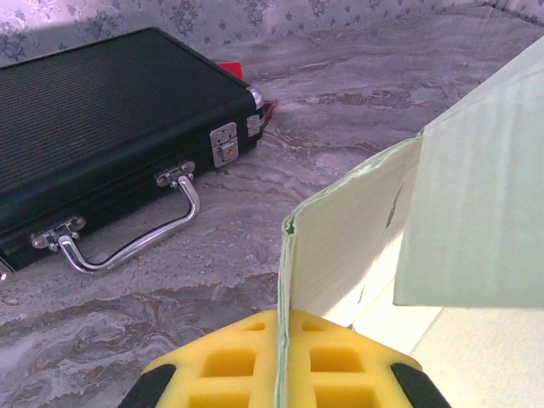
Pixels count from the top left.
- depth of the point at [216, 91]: 298 millimetres
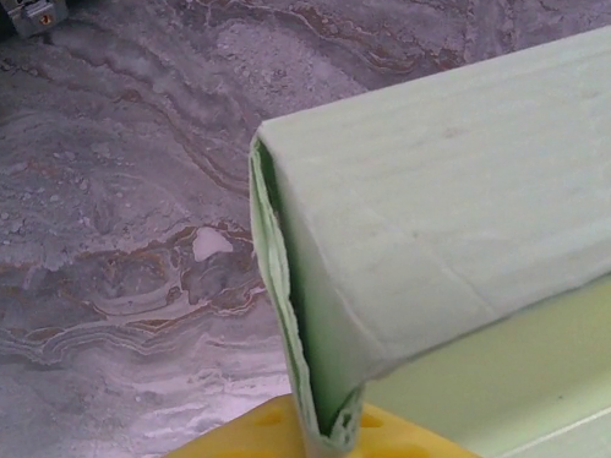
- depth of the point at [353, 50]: 306 millimetres
